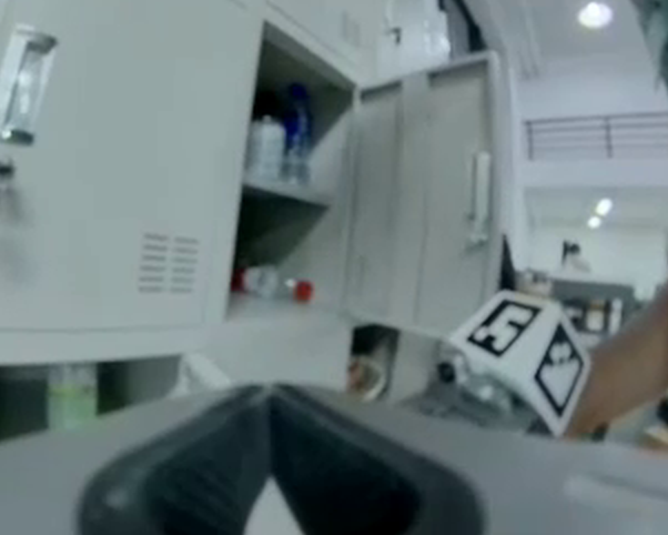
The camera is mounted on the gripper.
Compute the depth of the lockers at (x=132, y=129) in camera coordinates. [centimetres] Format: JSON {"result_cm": 26.6}
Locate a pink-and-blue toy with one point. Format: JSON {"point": null}
